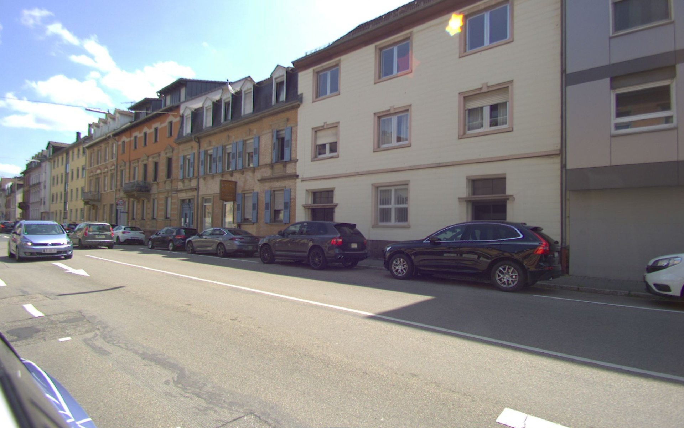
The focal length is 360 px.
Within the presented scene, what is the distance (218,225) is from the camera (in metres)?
24.4

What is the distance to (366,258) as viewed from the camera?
12.6m

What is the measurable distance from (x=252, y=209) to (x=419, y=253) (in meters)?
14.1

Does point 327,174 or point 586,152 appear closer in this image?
point 586,152

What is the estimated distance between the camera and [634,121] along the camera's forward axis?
32.2 feet

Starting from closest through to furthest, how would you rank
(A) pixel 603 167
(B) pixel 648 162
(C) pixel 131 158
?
1. (B) pixel 648 162
2. (A) pixel 603 167
3. (C) pixel 131 158

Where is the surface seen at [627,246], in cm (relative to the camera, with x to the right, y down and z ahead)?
(812, 92, 994)

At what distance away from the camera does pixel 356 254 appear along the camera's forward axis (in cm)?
1208

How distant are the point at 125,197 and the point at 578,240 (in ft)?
115

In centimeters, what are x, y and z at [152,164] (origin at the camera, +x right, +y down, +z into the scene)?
(-1671, -428, 3221)

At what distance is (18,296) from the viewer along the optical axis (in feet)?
23.8

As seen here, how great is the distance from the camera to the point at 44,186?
60.6 meters

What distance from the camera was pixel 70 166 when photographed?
51494 millimetres

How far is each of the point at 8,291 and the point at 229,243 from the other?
8.96m

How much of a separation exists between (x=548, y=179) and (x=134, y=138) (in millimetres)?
36527

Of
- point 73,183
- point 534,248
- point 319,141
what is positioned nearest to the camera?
point 534,248

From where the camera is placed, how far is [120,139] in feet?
124

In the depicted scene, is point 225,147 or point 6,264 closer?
point 6,264

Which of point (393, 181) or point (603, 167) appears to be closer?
point (603, 167)

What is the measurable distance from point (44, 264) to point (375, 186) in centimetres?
1313

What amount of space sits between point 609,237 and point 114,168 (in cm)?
4280

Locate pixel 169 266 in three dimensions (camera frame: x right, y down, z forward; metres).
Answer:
(-6.18, 1.92, 13.16)

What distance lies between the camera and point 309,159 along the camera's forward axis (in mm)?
18420
